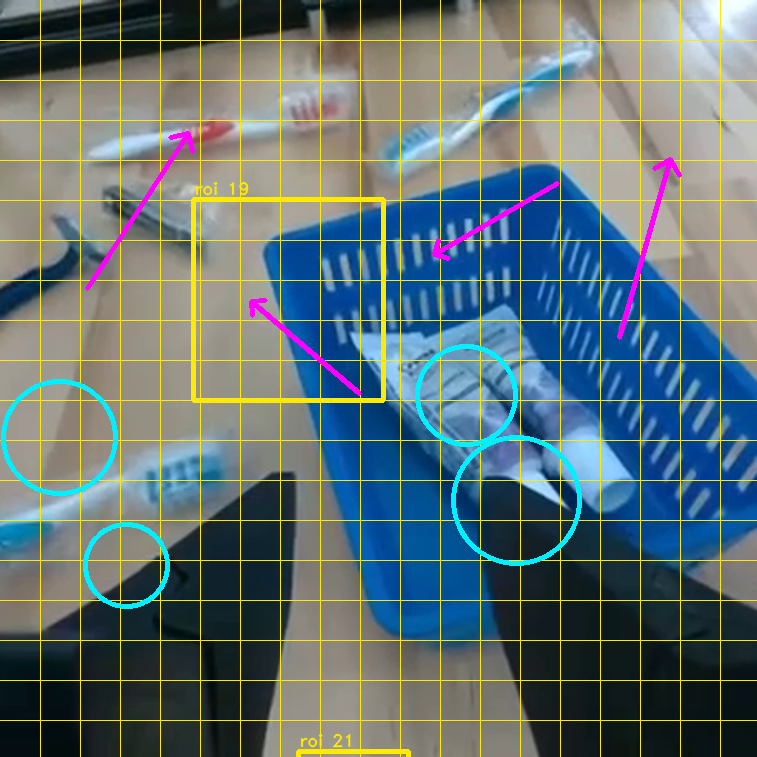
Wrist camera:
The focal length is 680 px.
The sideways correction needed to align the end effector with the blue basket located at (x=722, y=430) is 9.6 cm to the right.
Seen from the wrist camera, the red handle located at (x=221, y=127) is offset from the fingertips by 8.0 cm to the left.
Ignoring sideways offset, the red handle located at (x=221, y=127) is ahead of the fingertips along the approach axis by 33.9 cm.
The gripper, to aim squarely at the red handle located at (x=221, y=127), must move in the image up.
